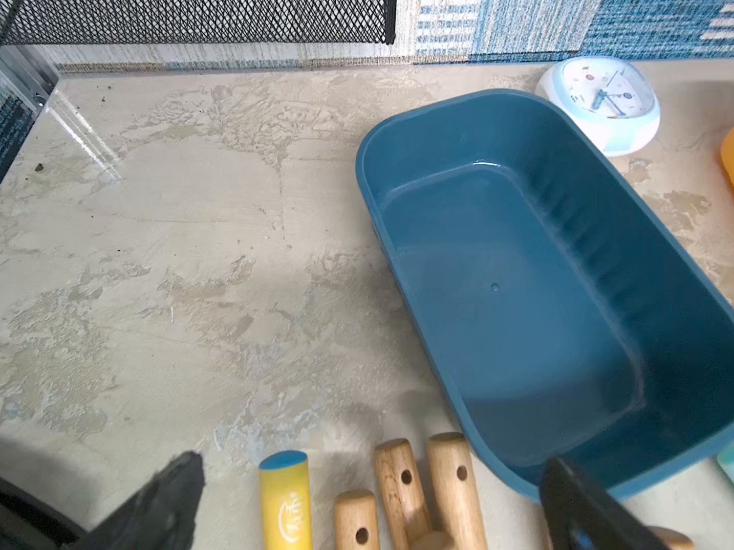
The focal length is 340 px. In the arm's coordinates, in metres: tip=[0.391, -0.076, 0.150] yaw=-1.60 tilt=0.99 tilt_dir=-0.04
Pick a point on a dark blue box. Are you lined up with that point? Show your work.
Dark blue box: pixel (512, 295)
Spot straight below the gripper: (378, 478)
Error right in the picture: about 0.101 m
Error up in the picture: about 0.113 m
Picture right, in the arm's axes = (cos(yaw), sin(yaw)) = (cos(-1.60), sin(-1.60)) = (-0.029, -1.000)
Picture up, in the arm's axes = (-sin(yaw), cos(yaw)) = (1.000, -0.029)
Move = error right * picture right + error up * picture up = 0.101 * (-0.029, -1.000) + 0.113 * (1.000, -0.029) = (0.110, -0.104) m
Goal = tip + move = (0.391, -0.076) + (0.110, -0.104) = (0.501, -0.180) m
Distance to move = sqrt(0.110^2 + (-0.104)^2) = 0.151 m
Lined up (within 0.02 m)? 0.151 >= 0.02, so no
